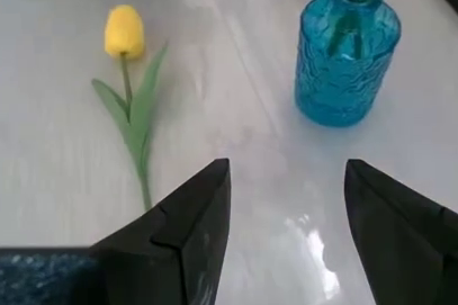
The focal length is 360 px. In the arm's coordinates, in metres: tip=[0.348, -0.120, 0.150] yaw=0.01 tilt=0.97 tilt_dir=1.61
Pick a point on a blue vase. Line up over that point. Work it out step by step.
Blue vase: pixel (347, 62)
Spot straight below the gripper: (283, 276)
Error right in the picture ≈ 0.043 m
Error up in the picture ≈ 0.108 m
Picture right, in the arm's axes = (cos(yaw), sin(yaw)) = (cos(0.01), sin(0.01)) = (1.000, 0.010)
Picture up, in the arm's axes = (-sin(yaw), cos(yaw)) = (-0.010, 1.000)
Move = error right * picture right + error up * picture up = 0.043 * (1.000, 0.010) + 0.108 * (-0.010, 1.000) = (0.042, 0.108) m
Target = tip + move = (0.348, -0.120) + (0.042, 0.108) = (0.390, -0.012) m
Distance to move = sqrt(0.042^2 + 0.108^2) = 0.116 m
Lined up before moving (within 0.02 m)? 0.116 >= 0.02, so no
